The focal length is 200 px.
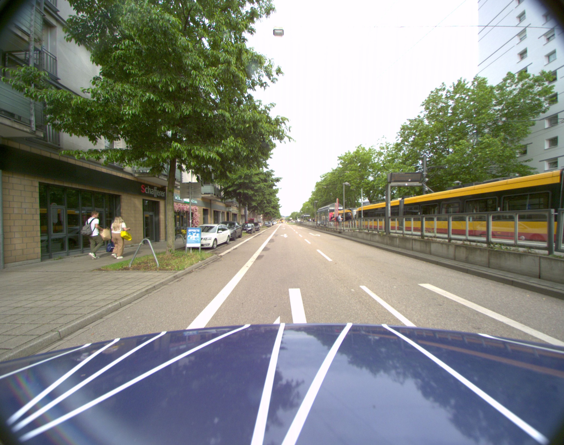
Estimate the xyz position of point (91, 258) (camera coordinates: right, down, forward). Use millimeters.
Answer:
(-7497, 1329, 7739)

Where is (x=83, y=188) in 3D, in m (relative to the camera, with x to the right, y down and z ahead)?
(-8.85, -1.63, 8.76)

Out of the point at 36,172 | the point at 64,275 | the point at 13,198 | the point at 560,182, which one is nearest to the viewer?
the point at 64,275

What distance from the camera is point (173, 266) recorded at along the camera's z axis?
7.00 meters

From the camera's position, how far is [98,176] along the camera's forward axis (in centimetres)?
942

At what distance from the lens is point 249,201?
22.9 metres

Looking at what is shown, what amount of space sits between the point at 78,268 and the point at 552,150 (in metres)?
46.7

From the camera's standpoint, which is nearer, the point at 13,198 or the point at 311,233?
the point at 13,198

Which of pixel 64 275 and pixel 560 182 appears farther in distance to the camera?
pixel 560 182

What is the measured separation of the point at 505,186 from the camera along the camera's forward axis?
997 cm

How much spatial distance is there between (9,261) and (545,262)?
14.5 meters

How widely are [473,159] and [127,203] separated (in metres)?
36.1

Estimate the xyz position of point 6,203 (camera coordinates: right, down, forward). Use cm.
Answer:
(-897, -70, 642)

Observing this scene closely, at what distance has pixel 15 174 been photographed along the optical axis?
6.54m

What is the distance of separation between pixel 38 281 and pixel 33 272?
1546mm

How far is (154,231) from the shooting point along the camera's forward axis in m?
14.3

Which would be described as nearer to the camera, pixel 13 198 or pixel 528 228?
pixel 13 198

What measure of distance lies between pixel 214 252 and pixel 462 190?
51.7 ft

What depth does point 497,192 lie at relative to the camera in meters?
10.3

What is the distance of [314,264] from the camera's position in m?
7.51

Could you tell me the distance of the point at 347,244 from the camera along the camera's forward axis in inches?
511

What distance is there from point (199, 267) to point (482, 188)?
1527 cm

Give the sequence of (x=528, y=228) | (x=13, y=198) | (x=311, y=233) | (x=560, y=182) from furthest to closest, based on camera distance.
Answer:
(x=311, y=233) > (x=528, y=228) > (x=560, y=182) > (x=13, y=198)
